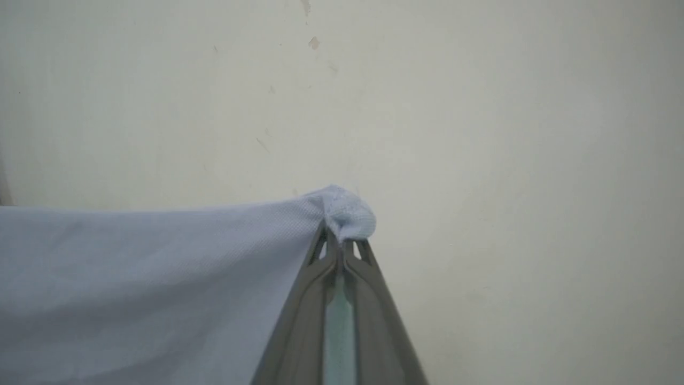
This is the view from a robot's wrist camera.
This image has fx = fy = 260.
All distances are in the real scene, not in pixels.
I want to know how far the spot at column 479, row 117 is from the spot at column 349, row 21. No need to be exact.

~22 centimetres.

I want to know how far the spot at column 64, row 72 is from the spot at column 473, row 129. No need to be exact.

~85 centimetres.

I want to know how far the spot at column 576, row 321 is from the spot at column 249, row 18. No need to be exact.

~68 centimetres.

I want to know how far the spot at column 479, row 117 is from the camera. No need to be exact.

~34 centimetres.

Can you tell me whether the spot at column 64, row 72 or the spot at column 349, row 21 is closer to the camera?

The spot at column 349, row 21.

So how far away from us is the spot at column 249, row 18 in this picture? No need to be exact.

~40 centimetres.

